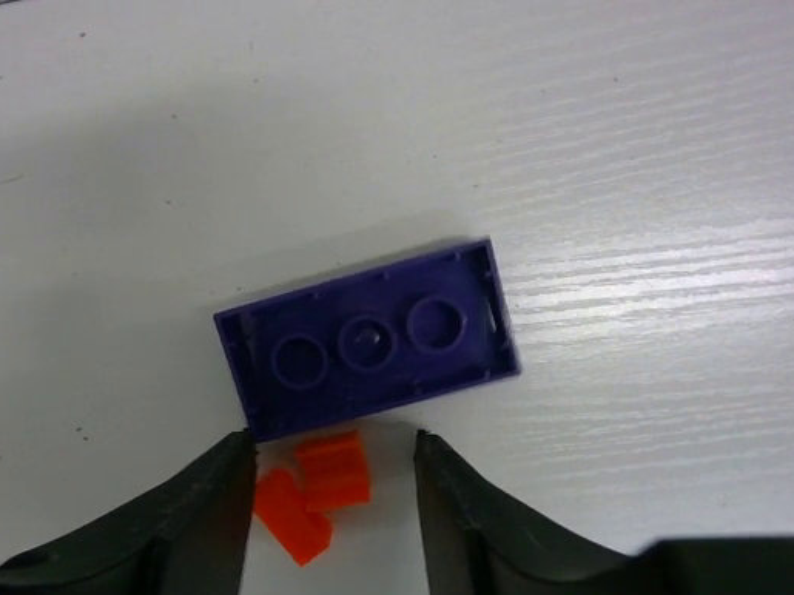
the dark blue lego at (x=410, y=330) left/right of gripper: right
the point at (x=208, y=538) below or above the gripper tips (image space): below
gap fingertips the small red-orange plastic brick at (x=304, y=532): 0.02 meters
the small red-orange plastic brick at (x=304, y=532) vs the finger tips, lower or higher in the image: lower
